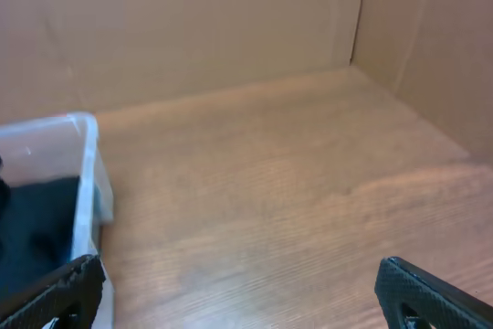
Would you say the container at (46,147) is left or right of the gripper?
Left
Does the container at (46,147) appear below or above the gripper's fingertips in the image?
Above
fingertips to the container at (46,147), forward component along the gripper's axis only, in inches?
Approx. 12.1 in
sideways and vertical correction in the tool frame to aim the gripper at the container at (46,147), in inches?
Left by 10.7 in; down by 3.1 in
